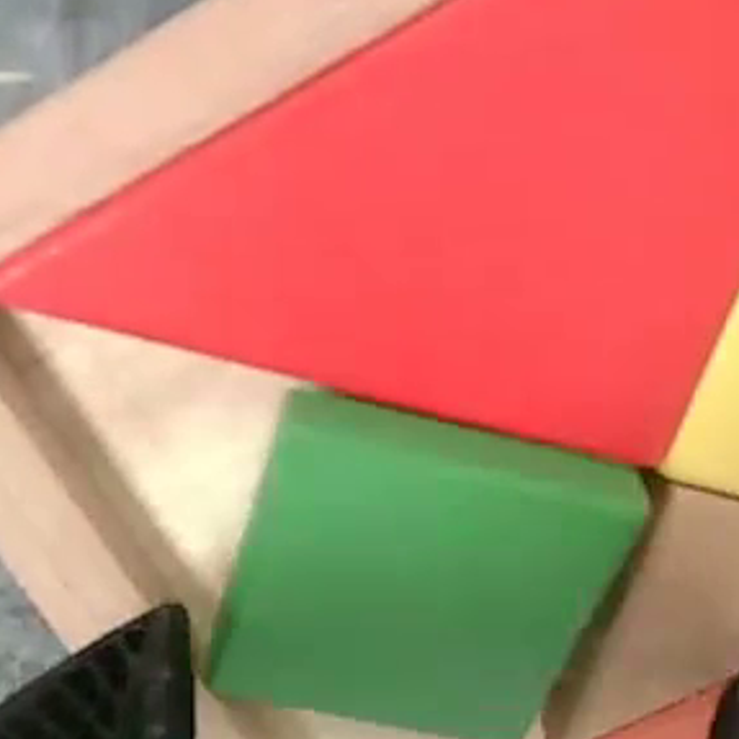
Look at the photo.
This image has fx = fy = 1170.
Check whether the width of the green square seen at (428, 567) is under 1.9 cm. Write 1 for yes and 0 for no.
0
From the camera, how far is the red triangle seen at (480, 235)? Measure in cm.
Around 11.1 cm.
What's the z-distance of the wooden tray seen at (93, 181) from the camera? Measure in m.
It's roughly 0.110 m from the lens.
